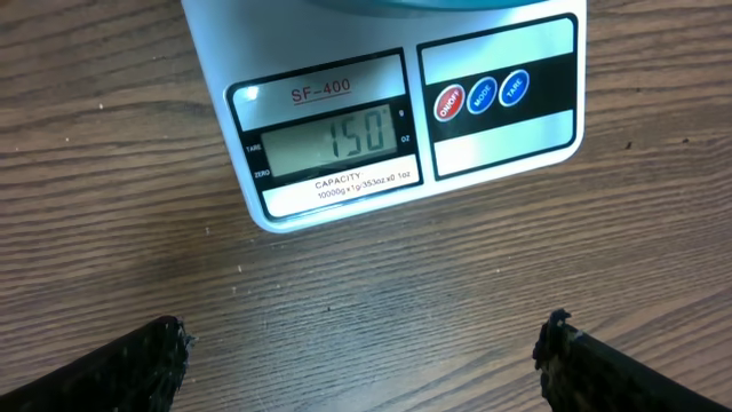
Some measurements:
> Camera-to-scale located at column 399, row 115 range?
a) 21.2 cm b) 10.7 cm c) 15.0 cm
c
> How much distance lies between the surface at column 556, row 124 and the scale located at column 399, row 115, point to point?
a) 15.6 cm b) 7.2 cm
b
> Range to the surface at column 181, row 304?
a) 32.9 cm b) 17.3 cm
b
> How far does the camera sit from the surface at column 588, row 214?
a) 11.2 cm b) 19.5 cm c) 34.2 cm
b
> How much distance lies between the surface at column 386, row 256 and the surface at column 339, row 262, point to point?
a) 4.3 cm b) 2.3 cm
b
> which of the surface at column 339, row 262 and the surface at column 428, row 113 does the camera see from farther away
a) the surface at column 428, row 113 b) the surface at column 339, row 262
b
